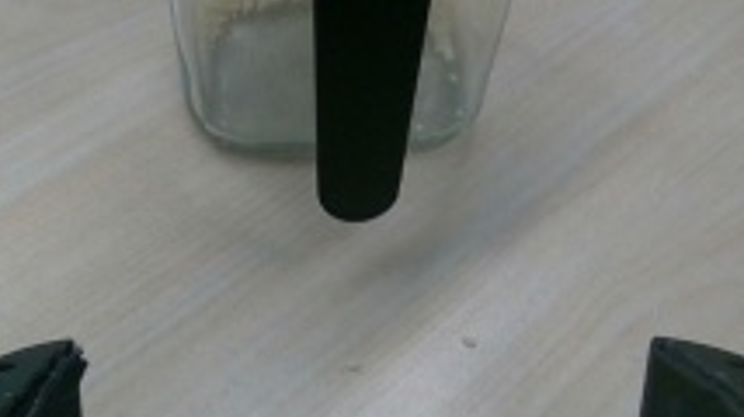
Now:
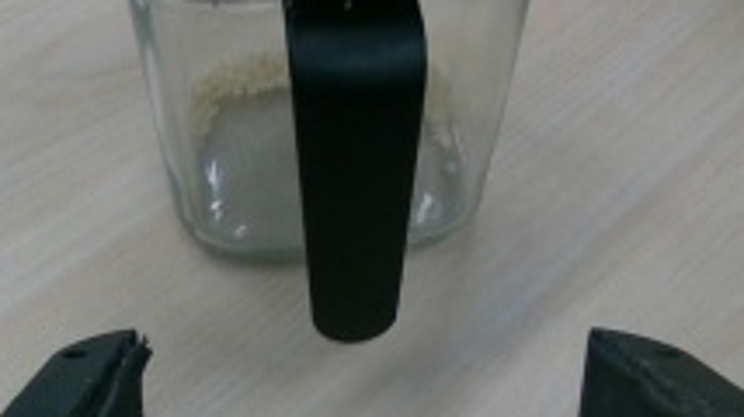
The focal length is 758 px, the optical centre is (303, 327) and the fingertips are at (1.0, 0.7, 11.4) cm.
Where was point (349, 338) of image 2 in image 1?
[352, 217]
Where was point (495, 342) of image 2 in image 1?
[490, 237]
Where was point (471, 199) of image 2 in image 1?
[470, 108]
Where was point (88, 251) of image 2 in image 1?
[99, 142]
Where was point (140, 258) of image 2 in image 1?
[150, 150]
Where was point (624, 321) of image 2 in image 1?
[615, 224]
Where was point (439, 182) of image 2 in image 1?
[441, 90]
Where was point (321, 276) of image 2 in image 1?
[330, 155]
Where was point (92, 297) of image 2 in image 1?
[101, 184]
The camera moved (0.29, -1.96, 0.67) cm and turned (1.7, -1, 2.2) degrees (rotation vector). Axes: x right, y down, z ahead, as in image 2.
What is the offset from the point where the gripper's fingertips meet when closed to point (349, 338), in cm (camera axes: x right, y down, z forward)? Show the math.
Same point in image 1: (352, 217)
Lens distortion: small
Without the rotation = (352, 217) rotated by (-1.7, 1, -2.2) degrees = (361, 238)
Disparity in y = 238 - 338 = -100 px
Pixels from centre = 238 - 327 = -89 px
Depth = (focal length * move down - pixels from centre * move ahead) / disparity = (758 * (-1.96) - (-89) * 0.67) / (-100) = (-1485.68 - (-59.63)) / (-100) = -1426.05 / (-100) = 14.3 cm
Right of the camera = (x - centre x) * depth / focal length = (349 - 303) * 14.3 / 758 = 0.9 cm
Down from the camera = (y - centre y) * depth / focal length = (338 - 327) * 14.3 / 758 = 0.2 cm
From the fingertips = (right, down, depth) - fingertips = (0.9, 0.2, 14.3) - (1.0, 0.7, 11.4) = (-0.1, -0.5, 2.9) cm
If I closed now, would that point be between the fingertips? no
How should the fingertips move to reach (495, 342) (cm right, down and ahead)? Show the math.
Same point in image 1: (490, 237)
Lens distortion: small
Without the rotation = (490, 237) rotated by (-1.7, 1, -2.2) degrees = (500, 252)
Disparity in y = 252 - 342 = -90 px
Pixels from centre = 252 - 327 = -75 px
Depth = (focal length * move down - pixels from centre * move ahead) / disparity = (758 * (-1.96) - (-75) * 0.67) / (-90) = (-1485.68 - (-50.25)) / (-90) = -1435.43 / (-90) = 15.9 cm
Right of the camera = (x - centre x) * depth / focal length = (495 - 303) * 15.9 / 758 = 4.0 cm
Down from the camera = (y - centre y) * depth / focal length = (342 - 327) * 15.9 / 758 = 0.3 cm
From the fingertips = (right, down, depth) - fingertips = (4.0, 0.3, 15.9) - (1.0, 0.7, 11.4) = (3.0, -0.4, 4.5) cm
If I closed now, would that point be between the fingertips? no
